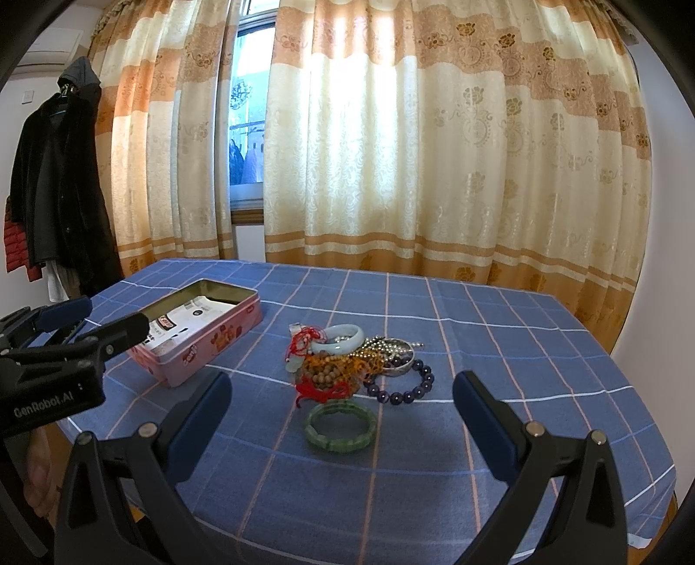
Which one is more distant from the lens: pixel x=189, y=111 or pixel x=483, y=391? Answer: pixel x=189, y=111
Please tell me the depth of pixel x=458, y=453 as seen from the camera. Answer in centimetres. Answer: 20
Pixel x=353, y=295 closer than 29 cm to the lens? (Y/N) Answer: N
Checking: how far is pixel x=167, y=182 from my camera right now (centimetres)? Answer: 92
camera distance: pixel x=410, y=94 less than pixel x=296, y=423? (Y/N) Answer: N
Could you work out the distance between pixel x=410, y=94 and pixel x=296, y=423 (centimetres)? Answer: 93
